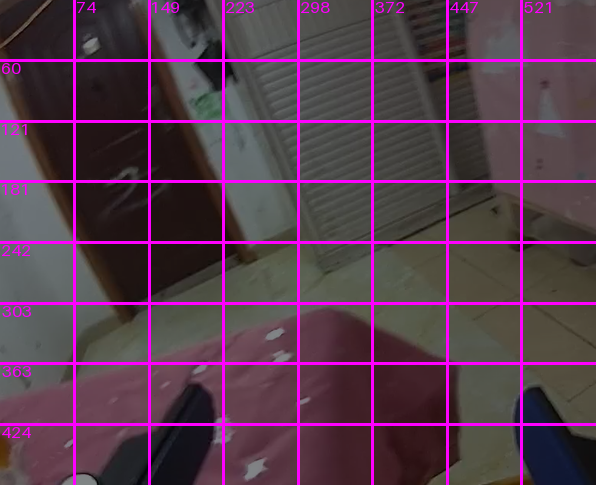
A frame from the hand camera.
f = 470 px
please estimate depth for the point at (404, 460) 1.3 ft
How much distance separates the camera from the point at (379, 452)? 0.9 ft
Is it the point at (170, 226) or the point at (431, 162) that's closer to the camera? the point at (431, 162)
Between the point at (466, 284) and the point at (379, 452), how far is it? 4.8 ft
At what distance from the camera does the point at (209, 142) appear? 8.2 ft
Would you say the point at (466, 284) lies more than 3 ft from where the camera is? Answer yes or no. yes
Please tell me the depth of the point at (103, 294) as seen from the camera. 8.6 ft
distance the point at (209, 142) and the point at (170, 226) 1.7 ft
